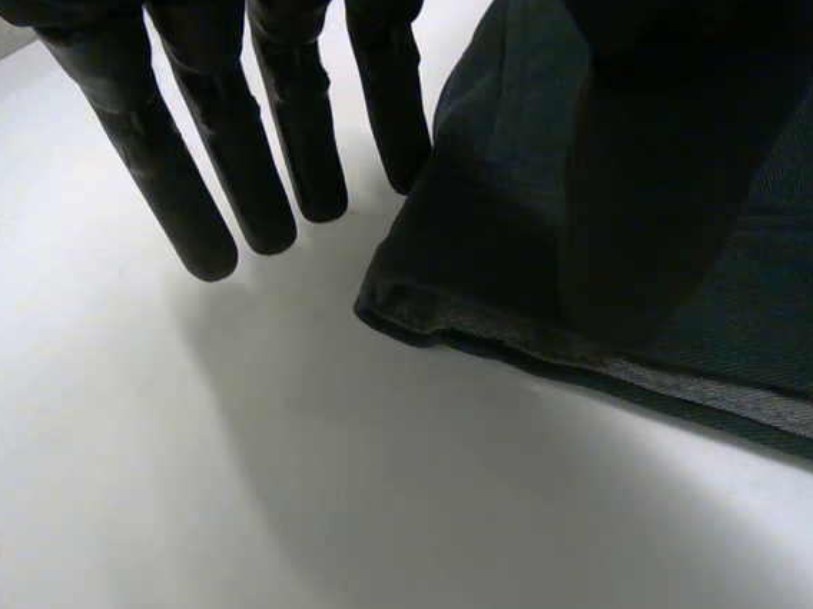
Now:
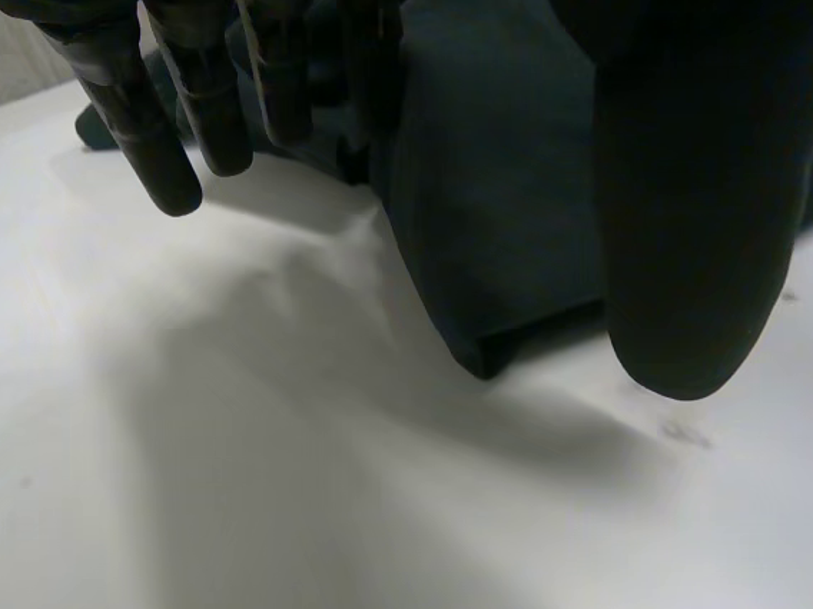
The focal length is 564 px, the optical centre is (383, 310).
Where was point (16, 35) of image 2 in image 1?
out of view
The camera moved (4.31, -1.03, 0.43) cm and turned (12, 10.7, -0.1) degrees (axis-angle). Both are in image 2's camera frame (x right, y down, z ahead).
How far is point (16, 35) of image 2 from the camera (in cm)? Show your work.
Match in image 1: out of view, so can't triangulate
Depth by eye ≈ 55.4 cm
